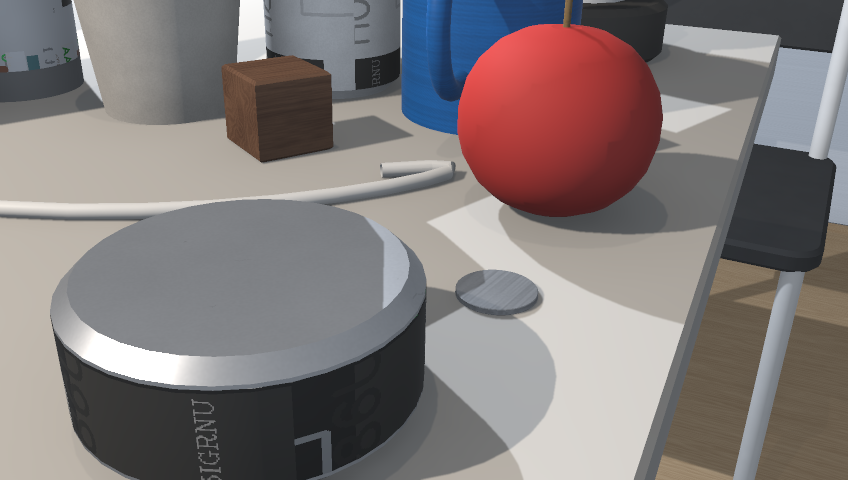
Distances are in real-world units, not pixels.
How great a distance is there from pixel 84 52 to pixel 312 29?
181mm

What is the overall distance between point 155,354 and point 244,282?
3.1 centimetres

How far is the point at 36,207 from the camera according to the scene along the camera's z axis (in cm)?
29.8

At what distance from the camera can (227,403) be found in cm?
16.3

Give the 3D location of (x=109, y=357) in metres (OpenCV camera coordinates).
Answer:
(-0.062, 0.023, 0.166)

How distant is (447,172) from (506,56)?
0.218 feet

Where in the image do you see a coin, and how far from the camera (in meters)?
(496, 292), 0.255 meters

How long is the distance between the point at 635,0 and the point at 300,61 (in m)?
0.245

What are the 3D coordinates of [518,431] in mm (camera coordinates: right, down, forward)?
(22, 45, 200)

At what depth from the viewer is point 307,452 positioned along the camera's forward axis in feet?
0.570

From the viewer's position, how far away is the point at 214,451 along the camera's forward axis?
0.168m

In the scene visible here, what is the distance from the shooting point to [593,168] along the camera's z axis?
277 millimetres

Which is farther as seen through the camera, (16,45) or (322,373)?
(16,45)

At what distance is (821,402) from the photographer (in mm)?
1550

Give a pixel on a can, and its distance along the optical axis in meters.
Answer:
(242, 342), 0.168 meters

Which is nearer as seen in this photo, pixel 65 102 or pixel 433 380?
pixel 433 380

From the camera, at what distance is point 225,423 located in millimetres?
165

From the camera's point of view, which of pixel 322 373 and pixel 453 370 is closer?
pixel 322 373

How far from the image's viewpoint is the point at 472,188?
1.097 feet
